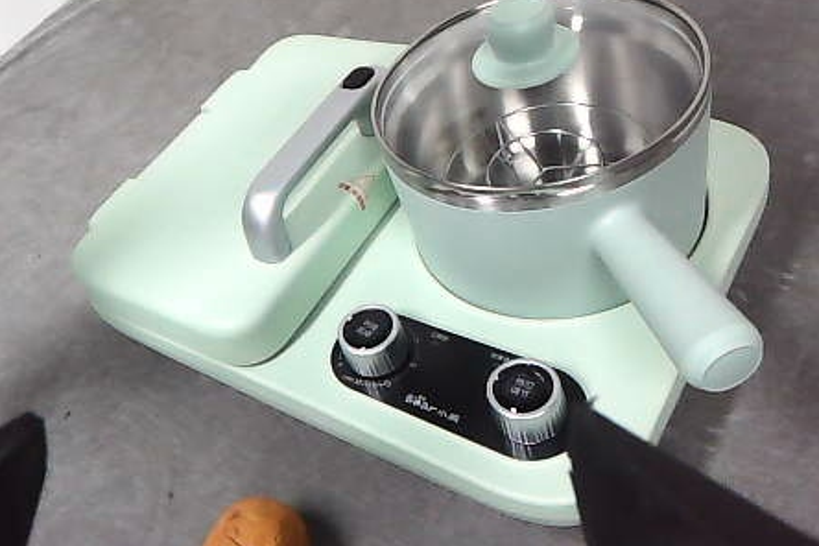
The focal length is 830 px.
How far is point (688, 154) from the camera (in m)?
0.363
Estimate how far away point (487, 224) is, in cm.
37.0
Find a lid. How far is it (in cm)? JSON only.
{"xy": [546, 96], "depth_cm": 39.7}
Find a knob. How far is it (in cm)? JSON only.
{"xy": [526, 397], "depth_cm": 36.8}
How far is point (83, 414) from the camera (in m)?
0.543
